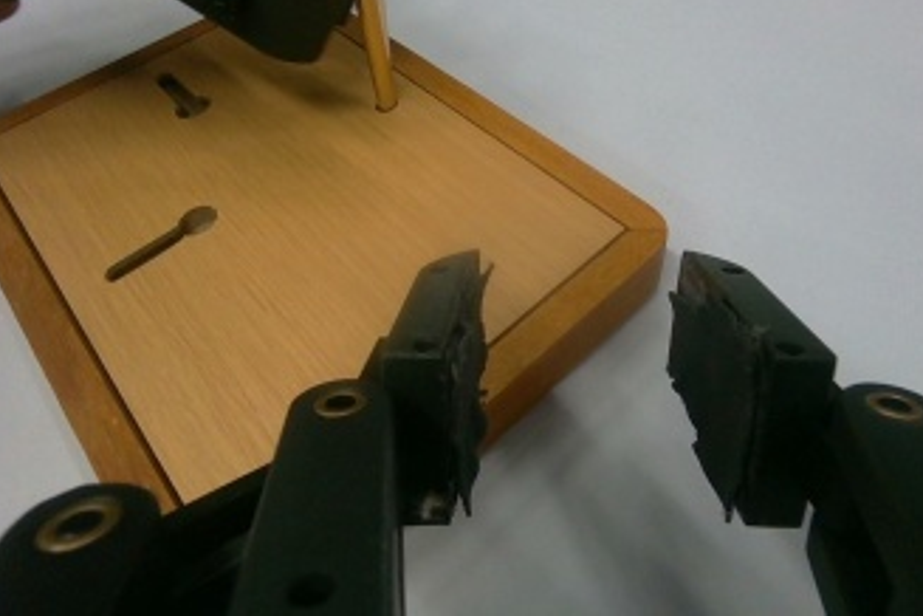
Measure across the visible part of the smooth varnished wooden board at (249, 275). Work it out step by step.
Real size ≈ 12.3 cm
Opposite edges: (49, 372), (540, 136)
Apparent size = √((540 − 49)² + (372 − 136)²) = 545 px
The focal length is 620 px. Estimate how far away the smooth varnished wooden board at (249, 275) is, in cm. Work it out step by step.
Depth = focal length × real size ÷ apparent size = 620 × 12.3 ÷ 545 = 14.0 cm
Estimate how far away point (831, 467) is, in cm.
6.8
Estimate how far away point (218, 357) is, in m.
0.127
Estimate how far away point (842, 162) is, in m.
0.175
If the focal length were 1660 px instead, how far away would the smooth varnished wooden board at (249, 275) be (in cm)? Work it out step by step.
Depth = focal length × real size ÷ apparent size = 1660 × 12.3 ÷ 545 = 37.5 cm
